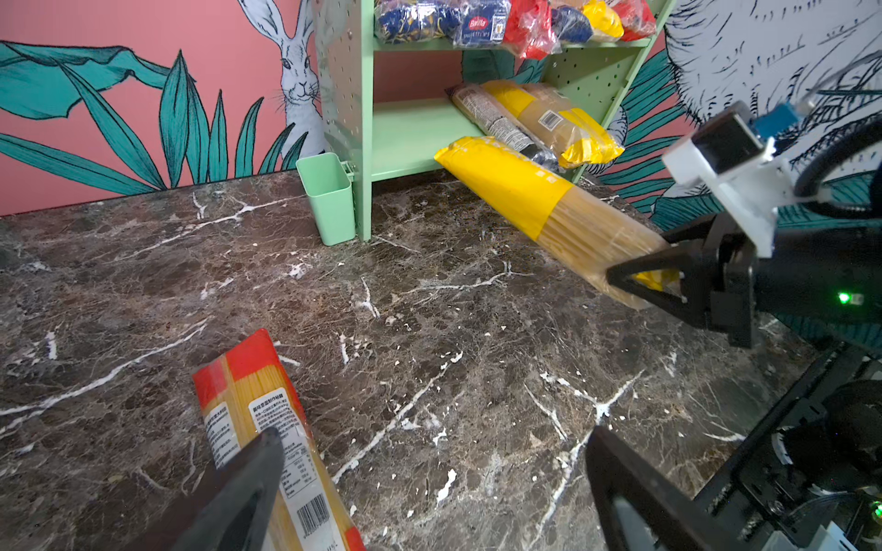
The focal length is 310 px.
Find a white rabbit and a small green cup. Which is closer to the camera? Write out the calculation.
White rabbit: at (301, 100), depth ≈ 57.6 cm
Small green cup: at (323, 177), depth ≈ 48.1 cm
Compare the depths: 48.1 < 57.6
Answer: small green cup
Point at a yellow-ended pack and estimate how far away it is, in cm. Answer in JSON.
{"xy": [562, 125], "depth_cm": 48.6}
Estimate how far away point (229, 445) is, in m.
0.29
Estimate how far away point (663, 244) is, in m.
0.27
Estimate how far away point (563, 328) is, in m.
0.46
